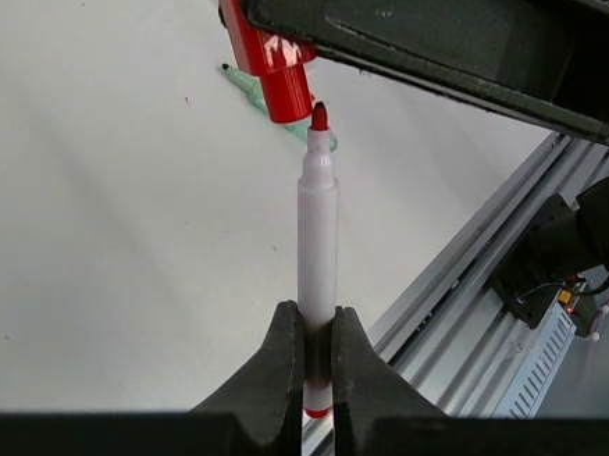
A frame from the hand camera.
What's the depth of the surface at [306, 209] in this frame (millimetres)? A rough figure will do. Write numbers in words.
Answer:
one hundred fourteen millimetres
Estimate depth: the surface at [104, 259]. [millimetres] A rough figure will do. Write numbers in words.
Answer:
three hundred forty-five millimetres
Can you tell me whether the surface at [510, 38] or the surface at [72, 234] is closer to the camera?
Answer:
the surface at [510, 38]
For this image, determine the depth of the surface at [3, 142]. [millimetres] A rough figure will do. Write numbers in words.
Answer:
three hundred forty-two millimetres
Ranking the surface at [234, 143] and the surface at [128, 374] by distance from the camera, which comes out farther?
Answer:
the surface at [234, 143]
